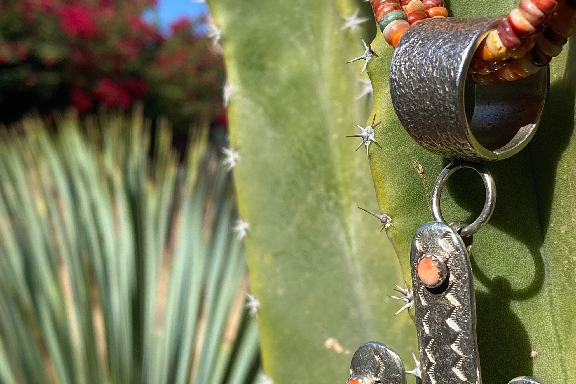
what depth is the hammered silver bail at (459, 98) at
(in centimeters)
13.0
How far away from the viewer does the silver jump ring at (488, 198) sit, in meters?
0.139
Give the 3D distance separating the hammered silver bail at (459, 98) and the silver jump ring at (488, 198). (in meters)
0.016
